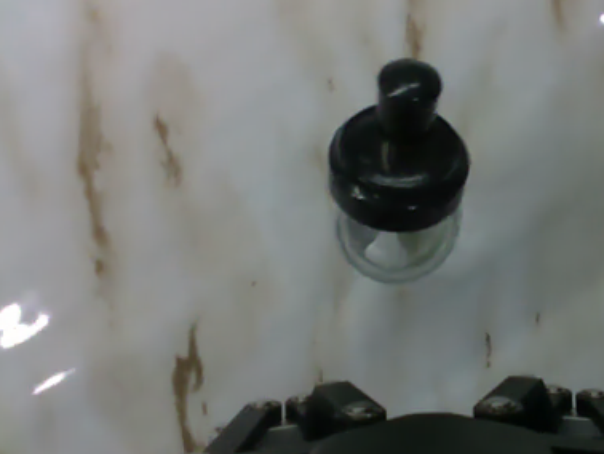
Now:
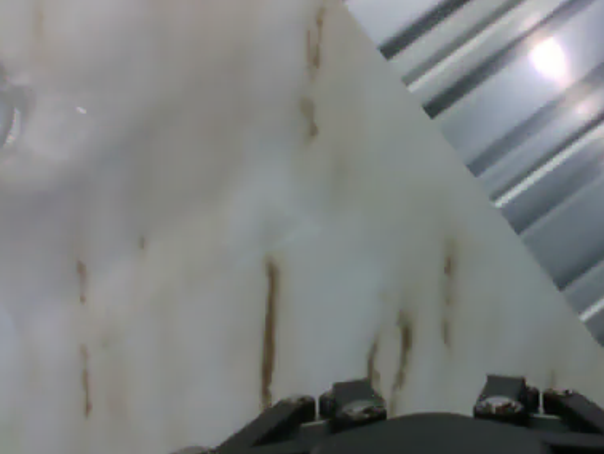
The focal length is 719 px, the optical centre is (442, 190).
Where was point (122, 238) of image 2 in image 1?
[524, 314]
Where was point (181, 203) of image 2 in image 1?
[571, 285]
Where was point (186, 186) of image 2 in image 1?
[576, 271]
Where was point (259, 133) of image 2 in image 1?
out of view
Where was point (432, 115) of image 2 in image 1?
out of view
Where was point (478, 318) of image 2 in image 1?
out of view
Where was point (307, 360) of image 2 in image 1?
out of view
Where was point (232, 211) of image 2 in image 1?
out of view
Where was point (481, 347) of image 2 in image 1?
out of view
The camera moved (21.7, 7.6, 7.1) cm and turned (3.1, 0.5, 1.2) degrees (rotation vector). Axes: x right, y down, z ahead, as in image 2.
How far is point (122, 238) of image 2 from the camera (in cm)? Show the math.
In image 1: (524, 314)
Lens distortion: small
Corrected for the turn = (524, 314) rotated by (-3.1, -0.5, -1.2) degrees = (522, 353)
Parallax in x = 522 - 122 = 400 px
Pixels from centre = 522 - 442 = 80 px
Depth = (focal length * move right - pixels from centre * move ahead) / parallax = (719 * 21.7 - 80 * 7.1) / 400 = (15602.3 - 568) / 400 = 15034.3 / 400 = 37.6 cm
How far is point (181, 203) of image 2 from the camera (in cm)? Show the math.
In image 1: (571, 285)
Lens distortion: small
Corrected for the turn = (571, 285) rotated by (-3.1, -0.5, -1.2) degrees = (568, 322)
Parallax in x = 568 - 181 = 387 px
Pixels from centre = 568 - 442 = 126 px
Depth = (focal length * move right - pixels from centre * move ahead) / parallax = (719 * 21.7 - 126 * 7.1) / 387 = (15602.3 - 894.6) / 387 = 14707.7 / 387 = 38.0 cm
